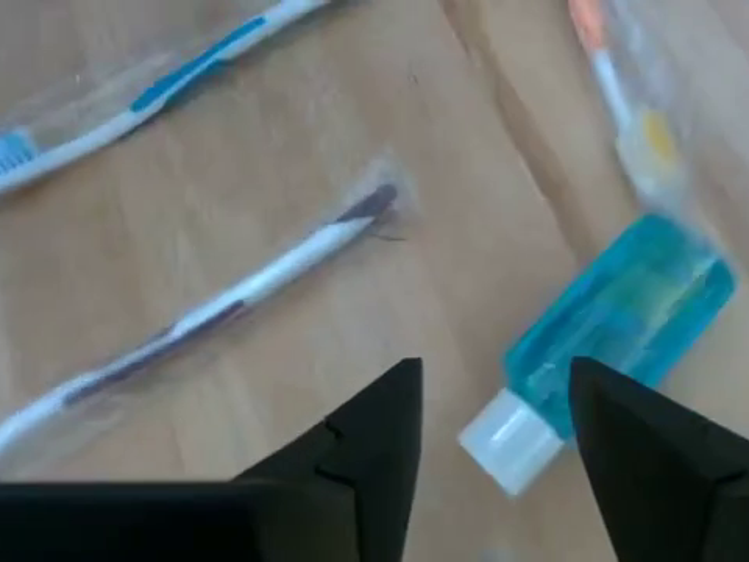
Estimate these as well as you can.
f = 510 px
Compute the distance along the gripper's forward axis from the finger tips to the toothbrush at (8,163). No need to be exact.

Roughly 3 inches.

Please report the left/right offset of the toothbrush at (8,163) from the gripper. No need to be exact.

Left 6 inches.

